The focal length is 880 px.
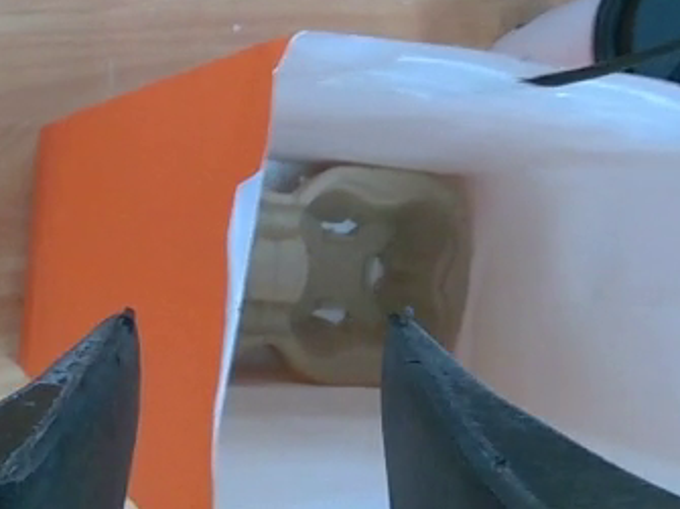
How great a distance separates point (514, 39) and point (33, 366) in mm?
304

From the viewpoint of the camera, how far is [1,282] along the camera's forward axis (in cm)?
38.8

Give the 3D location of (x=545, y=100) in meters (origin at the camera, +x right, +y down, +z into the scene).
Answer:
(0.054, -0.041, 0.237)

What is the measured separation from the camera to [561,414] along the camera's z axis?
1.268ft

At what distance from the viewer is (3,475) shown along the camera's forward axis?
78 millimetres

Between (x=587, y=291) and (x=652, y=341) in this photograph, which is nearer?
(x=652, y=341)

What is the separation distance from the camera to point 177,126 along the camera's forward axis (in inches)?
8.22

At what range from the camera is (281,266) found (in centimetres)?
43.1

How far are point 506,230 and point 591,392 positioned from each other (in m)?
0.092

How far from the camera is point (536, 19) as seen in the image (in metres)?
0.476

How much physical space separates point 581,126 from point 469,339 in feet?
0.636

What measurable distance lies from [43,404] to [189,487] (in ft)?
0.251

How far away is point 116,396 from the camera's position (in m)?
0.120

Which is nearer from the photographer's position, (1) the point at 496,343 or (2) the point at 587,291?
(2) the point at 587,291

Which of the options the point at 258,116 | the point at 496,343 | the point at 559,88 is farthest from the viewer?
the point at 496,343

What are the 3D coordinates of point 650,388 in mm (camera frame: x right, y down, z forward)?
(117, 51, 346)

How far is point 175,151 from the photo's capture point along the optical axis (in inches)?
8.21

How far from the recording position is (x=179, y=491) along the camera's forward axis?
17.3 centimetres

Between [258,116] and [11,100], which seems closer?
[258,116]

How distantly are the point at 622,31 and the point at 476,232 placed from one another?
0.384 ft

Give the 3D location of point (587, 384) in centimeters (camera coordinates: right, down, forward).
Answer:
(10.2, 5.4, 37.5)

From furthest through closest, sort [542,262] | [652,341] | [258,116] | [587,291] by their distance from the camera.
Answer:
[542,262], [587,291], [652,341], [258,116]

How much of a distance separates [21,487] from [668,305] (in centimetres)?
30.3
